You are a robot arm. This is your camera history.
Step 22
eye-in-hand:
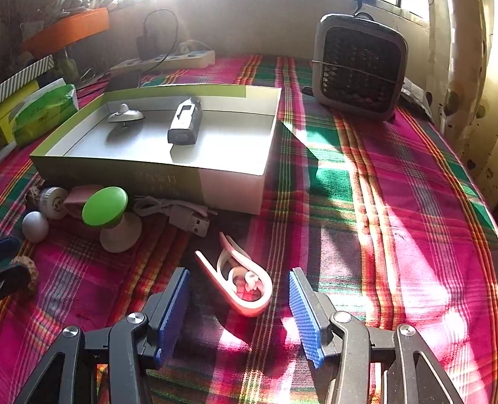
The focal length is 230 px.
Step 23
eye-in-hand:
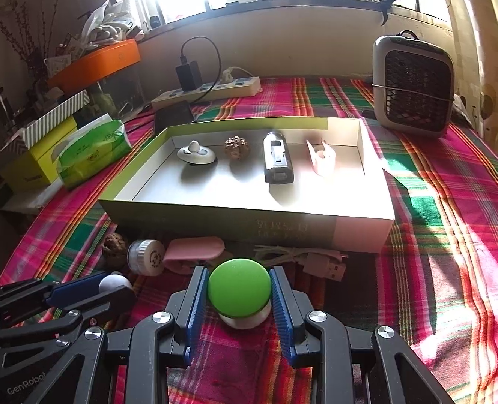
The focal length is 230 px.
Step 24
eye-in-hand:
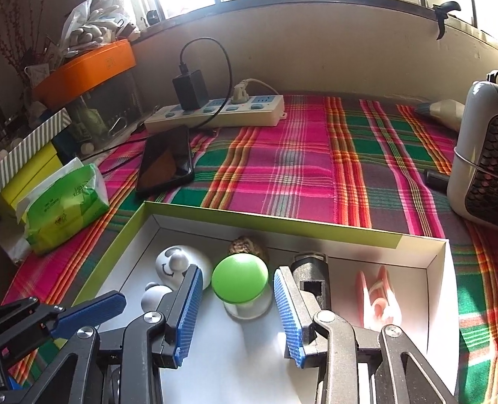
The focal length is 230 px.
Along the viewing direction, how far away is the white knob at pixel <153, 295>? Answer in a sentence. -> The photo places the white knob at pixel <153, 295> at a depth of 133 millimeters.
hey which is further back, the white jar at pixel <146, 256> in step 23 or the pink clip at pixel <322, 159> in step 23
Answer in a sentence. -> Between the white jar at pixel <146, 256> in step 23 and the pink clip at pixel <322, 159> in step 23, the more distant from the lens is the pink clip.
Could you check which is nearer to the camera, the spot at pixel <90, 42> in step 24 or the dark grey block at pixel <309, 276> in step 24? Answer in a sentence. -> Looking at the spot at pixel <90, 42> in step 24 and the dark grey block at pixel <309, 276> in step 24, the camera sits closer to the dark grey block at pixel <309, 276> in step 24.
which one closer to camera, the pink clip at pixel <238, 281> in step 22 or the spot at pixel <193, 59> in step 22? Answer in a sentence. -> Of the pink clip at pixel <238, 281> in step 22 and the spot at pixel <193, 59> in step 22, the one in front from the camera's view is the pink clip at pixel <238, 281> in step 22.
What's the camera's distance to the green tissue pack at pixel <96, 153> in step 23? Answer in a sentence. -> The green tissue pack at pixel <96, 153> in step 23 is at a depth of 300 millimeters.
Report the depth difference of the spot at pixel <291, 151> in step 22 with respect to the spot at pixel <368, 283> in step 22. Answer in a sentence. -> The distance from the camera to the spot at pixel <291, 151> in step 22 exceeds that to the spot at pixel <368, 283> in step 22 by 85 millimeters.
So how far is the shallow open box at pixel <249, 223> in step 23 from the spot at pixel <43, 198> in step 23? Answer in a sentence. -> Measured in 3D, the distance from the shallow open box at pixel <249, 223> in step 23 to the spot at pixel <43, 198> in step 23 is 427 millimeters.
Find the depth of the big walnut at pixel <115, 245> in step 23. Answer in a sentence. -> The distance from the camera to the big walnut at pixel <115, 245> in step 23 is 157 millimeters.
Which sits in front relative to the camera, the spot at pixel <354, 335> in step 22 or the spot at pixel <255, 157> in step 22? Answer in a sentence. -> Of the spot at pixel <255, 157> in step 22 and the spot at pixel <354, 335> in step 22, the one nearer the lens is the spot at pixel <354, 335> in step 22.
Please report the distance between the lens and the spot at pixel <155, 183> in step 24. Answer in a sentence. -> The spot at pixel <155, 183> in step 24 sits 254 millimeters from the camera.
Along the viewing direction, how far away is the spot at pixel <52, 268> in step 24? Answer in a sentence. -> The spot at pixel <52, 268> in step 24 appears at a camera distance of 195 millimeters.
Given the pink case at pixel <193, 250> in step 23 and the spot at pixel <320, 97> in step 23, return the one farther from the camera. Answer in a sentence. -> Of the pink case at pixel <193, 250> in step 23 and the spot at pixel <320, 97> in step 23, the one with the larger depth is the spot at pixel <320, 97> in step 23.
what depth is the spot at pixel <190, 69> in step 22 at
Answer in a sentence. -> The estimated depth of the spot at pixel <190, 69> in step 22 from the camera is 401 millimeters.
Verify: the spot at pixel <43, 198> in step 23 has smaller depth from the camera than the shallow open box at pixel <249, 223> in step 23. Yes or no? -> No.
